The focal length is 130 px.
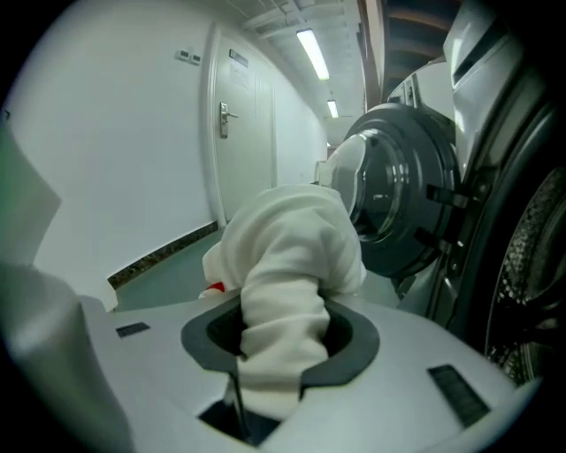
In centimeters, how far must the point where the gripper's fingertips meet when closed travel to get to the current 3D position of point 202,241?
106.1

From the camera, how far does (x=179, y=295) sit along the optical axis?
1.631ft

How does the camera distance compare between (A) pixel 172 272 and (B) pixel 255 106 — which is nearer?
(A) pixel 172 272

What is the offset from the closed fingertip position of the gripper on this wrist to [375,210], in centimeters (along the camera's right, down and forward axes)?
(19.7, -8.0, 13.8)

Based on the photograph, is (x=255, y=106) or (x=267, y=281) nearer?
(x=267, y=281)

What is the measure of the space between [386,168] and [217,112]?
1305 millimetres

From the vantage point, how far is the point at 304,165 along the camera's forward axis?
2887mm

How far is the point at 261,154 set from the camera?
1.526 m

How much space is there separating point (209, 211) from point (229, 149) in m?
0.601

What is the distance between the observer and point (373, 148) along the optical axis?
230 millimetres

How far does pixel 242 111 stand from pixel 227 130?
0.323 metres

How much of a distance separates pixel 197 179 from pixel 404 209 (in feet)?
3.834

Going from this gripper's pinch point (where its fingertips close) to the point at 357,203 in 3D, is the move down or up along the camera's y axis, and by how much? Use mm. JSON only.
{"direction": "up", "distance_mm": 92}

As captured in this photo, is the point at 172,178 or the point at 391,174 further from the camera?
the point at 172,178

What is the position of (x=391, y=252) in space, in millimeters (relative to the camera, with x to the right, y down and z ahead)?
(246, 68, 253)

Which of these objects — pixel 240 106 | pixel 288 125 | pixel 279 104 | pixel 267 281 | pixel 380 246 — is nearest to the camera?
pixel 267 281

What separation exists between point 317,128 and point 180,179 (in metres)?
4.049

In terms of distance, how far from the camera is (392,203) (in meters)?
0.220

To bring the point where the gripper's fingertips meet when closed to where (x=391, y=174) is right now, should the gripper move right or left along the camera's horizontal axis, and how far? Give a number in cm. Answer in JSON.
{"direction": "right", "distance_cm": 21.8}

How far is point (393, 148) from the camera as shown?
0.203m

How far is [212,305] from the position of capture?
0.225ft

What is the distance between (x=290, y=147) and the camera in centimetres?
216.3

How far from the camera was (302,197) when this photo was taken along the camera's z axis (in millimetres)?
100

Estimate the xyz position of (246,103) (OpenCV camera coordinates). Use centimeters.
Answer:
(-39.9, -127.4, 110.0)

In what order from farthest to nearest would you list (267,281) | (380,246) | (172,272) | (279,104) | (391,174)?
(279,104)
(172,272)
(380,246)
(391,174)
(267,281)

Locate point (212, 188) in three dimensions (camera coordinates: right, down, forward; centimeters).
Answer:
(-60.3, -29.0, 103.2)

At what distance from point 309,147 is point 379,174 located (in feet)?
11.214
